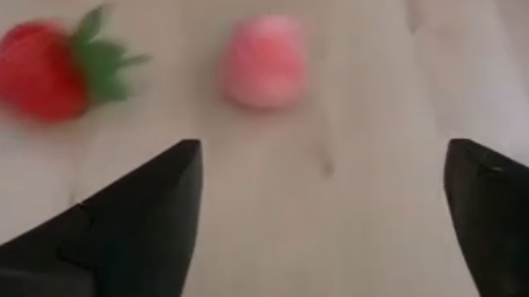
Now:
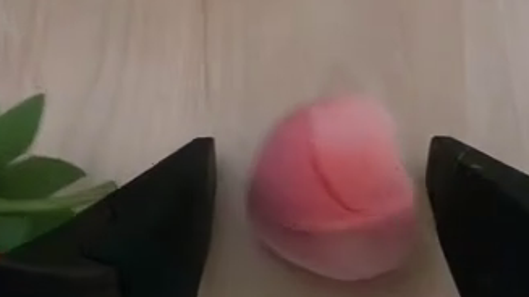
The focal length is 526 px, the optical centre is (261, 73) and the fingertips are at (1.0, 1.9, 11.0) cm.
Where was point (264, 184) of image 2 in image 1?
[228, 57]
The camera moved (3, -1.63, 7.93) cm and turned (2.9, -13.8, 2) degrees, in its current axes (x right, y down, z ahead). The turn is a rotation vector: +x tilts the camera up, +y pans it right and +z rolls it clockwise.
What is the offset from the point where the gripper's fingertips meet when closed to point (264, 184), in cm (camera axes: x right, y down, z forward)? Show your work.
In image 1: (228, 57)
Lens distortion: small
With the camera's turn undone = (228, 57) rotated by (-2.9, 13.8, -2) degrees = (356, 83)
Disparity in y = 83 - 184 = -101 px
Pixels from centre = 83 - 73 = 10 px
Depth = (focal length * move down - pixels from centre * move ahead) / disparity = (526 * (-1.63) - 10 * 7.93) / (-101) = (-857.38 - 79.3) / (-101) = -936.68 / (-101) = 9.3 cm
Right of the camera = (x - centre x) * depth / focal length = (264 - 261) * 9.3 / 526 = 0.1 cm
Down from the camera = (y - centre y) * depth / focal length = (184 - 73) * 9.3 / 526 = 2.0 cm
From the fingertips = (right, down, depth) - fingertips = (0.1, 2.0, 9.3) - (1.0, 1.9, 11.0) = (-0.9, 0.1, -1.7) cm
Is that point where the fingertips would close? yes
